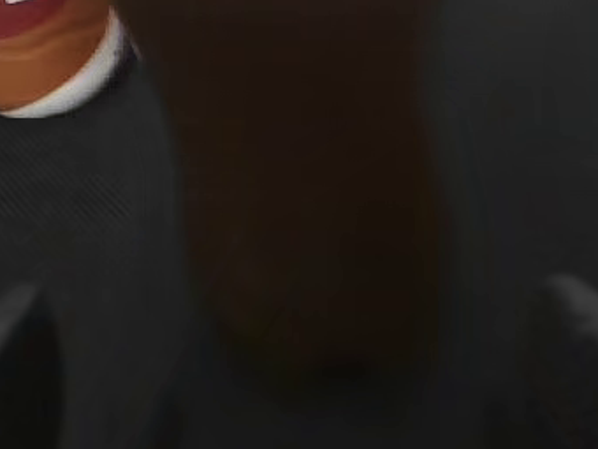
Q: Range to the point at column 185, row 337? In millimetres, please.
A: 191 millimetres.
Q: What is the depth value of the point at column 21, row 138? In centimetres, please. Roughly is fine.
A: The depth is 24 centimetres.
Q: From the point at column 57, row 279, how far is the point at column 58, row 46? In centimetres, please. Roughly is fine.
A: Just about 7 centimetres.
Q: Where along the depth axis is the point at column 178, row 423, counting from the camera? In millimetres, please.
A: Depth: 175 millimetres.
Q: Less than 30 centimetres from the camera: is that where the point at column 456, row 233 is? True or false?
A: True.
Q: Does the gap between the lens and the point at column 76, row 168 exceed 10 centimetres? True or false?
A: True.
